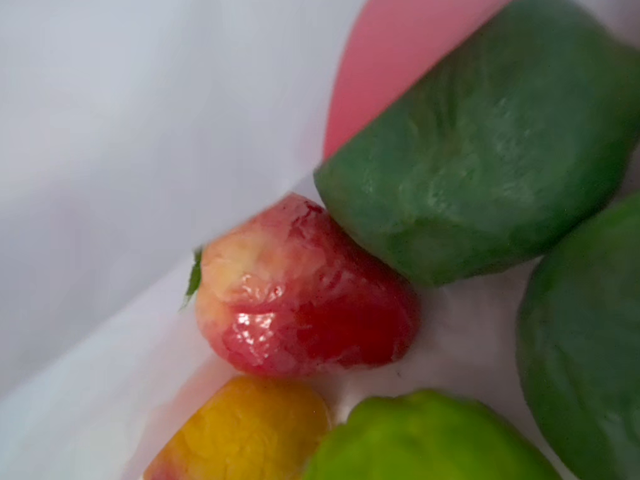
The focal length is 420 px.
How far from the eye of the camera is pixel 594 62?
0.080 meters

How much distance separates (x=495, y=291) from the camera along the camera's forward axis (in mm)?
129

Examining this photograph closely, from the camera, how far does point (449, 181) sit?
3.55 inches

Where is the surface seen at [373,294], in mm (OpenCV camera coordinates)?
(17, 15, 124)

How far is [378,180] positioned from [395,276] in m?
0.038

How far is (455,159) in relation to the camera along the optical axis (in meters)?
0.089

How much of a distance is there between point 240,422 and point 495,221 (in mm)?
95

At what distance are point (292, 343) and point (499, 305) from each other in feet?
0.215

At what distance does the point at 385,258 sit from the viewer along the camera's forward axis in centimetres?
11.0

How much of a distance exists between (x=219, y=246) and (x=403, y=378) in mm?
75

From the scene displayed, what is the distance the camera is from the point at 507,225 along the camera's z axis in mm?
88

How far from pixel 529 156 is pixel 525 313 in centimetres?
3.2

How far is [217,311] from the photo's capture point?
5.12 inches

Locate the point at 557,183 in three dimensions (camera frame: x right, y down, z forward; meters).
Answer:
(0.049, -0.011, 0.083)

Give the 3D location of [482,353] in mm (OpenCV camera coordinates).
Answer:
(53, 35, 130)

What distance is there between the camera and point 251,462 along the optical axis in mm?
126

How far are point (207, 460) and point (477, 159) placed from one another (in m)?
0.109

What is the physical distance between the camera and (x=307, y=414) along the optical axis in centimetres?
13.9
